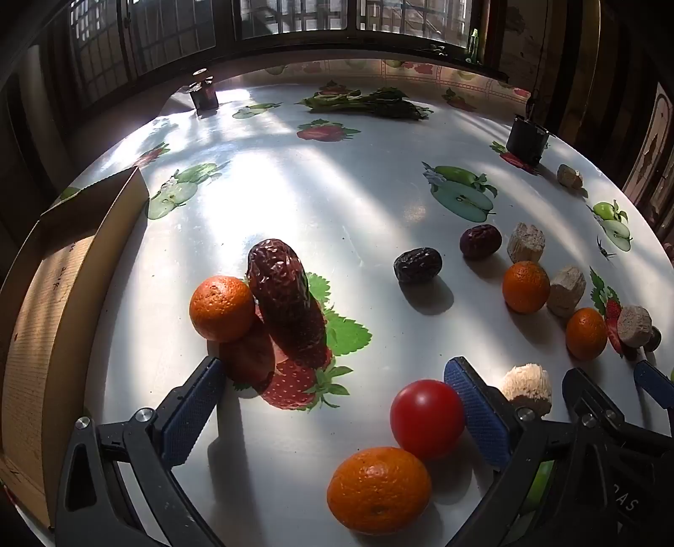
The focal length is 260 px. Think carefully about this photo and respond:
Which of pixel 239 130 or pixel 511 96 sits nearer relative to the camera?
pixel 239 130

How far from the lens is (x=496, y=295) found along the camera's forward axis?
0.442ft

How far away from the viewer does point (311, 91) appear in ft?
1.406

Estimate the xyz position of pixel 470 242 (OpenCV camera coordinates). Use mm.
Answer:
(83, -25, 142)

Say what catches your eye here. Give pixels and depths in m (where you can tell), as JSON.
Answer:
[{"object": "orange", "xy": [379, 490], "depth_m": 0.057}, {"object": "cardboard box", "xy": [63, 274]}, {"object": "wrinkled red date", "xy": [282, 303], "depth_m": 0.112}, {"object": "red tomato", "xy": [428, 419], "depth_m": 0.078}]

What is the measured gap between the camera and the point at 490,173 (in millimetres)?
225

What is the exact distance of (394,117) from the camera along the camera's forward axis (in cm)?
31.0

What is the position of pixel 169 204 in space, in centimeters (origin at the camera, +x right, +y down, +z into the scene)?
(-15.2, -7.2, 19.3)

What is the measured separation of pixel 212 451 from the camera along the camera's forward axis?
86mm

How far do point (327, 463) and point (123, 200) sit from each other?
0.231 m

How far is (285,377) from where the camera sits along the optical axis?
0.110 m

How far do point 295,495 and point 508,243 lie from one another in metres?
0.196

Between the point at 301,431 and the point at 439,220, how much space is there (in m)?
0.160

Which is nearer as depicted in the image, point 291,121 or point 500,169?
point 500,169

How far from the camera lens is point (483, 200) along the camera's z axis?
0.192 metres

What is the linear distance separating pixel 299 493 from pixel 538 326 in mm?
156

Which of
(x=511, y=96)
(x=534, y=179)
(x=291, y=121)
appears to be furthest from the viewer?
(x=511, y=96)

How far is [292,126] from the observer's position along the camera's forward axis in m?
0.286
